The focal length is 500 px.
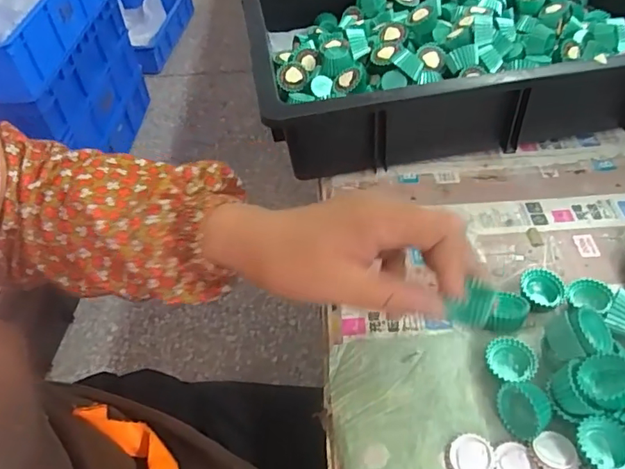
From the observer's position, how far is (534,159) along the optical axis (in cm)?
47.4

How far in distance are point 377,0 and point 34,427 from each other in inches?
20.83

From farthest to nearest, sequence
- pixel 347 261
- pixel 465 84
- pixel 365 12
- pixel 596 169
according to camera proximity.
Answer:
pixel 365 12 > pixel 596 169 > pixel 465 84 > pixel 347 261

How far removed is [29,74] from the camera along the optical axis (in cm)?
128.6

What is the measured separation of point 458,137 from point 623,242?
169mm

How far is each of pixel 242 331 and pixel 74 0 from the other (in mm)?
1043

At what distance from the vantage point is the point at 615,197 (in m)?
0.434

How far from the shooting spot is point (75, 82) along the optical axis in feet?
4.848

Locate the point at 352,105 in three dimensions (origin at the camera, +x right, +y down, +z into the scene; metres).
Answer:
(0.032, -0.102, 0.393)

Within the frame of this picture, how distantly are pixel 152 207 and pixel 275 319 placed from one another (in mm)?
999

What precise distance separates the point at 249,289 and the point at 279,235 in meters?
1.067

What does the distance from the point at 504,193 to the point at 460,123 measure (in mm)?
76

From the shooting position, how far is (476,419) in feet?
1.047

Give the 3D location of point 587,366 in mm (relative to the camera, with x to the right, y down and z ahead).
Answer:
(168, 80, 302)

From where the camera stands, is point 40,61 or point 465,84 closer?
point 465,84

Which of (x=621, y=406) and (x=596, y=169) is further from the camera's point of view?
(x=596, y=169)

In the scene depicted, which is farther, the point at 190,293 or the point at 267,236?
the point at 190,293

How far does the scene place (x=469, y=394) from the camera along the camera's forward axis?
332mm

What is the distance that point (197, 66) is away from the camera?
2257 mm

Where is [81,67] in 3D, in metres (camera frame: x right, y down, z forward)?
(-0.678, -0.494, 1.512)

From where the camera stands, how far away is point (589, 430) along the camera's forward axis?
295 mm

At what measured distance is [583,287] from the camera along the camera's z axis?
35.9 centimetres

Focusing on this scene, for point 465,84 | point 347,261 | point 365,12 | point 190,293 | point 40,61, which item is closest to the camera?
point 347,261
